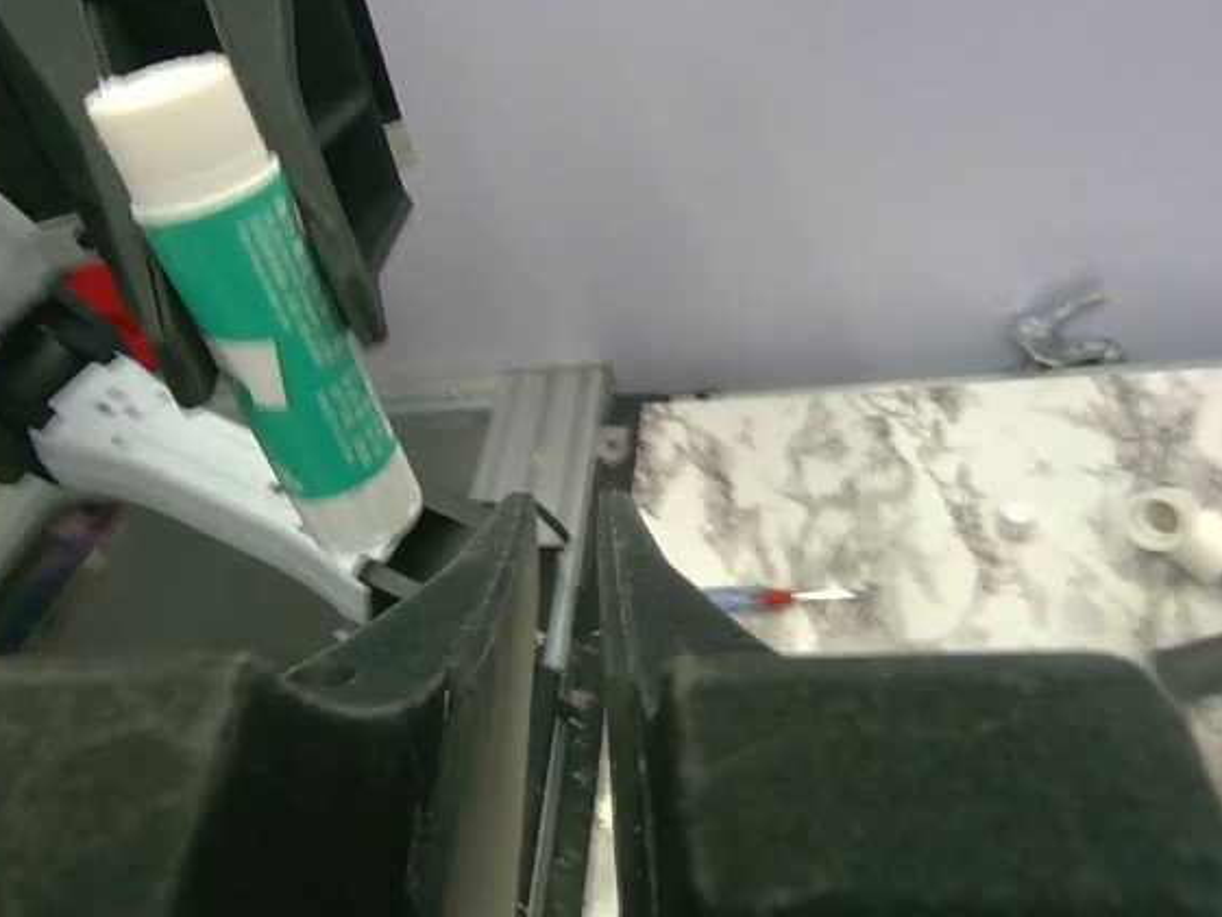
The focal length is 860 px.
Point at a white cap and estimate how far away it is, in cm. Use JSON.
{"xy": [175, 123], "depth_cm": 10.1}
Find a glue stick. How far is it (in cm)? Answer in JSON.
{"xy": [214, 210], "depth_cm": 10.5}
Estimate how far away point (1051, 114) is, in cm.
53.8
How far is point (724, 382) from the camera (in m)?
0.724
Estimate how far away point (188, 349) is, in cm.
11.4
